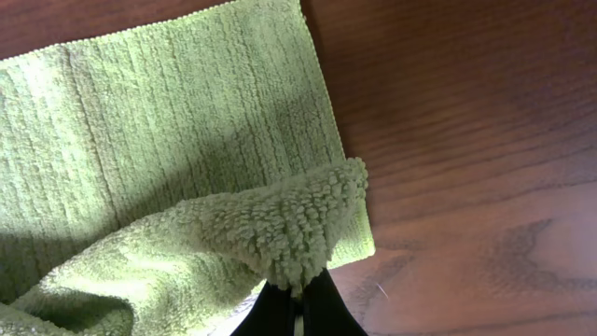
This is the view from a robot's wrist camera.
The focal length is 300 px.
Please give distance of the spot at pixel (217,160) from the spot at pixel (421,245). Answer in m. Number only.
0.118
Looking at this photo, what's the depth of the spot at pixel (560,138)? Answer in m. Number only.
0.159
Depth estimate for the spot at pixel (462,45), please. Answer in m. Number only.
0.156
Give me the range from the camera to the spot at pixel (264,77). Answer in m. Number only.
0.157
Find the real distance, not the image one, between the spot at pixel (462,45) and the spot at pixel (560,138). Answer in m. Number only.
0.072
Quick check: how far is the spot at pixel (511,152) from the spot at pixel (479,236)? Answer in m. Number only.
0.048
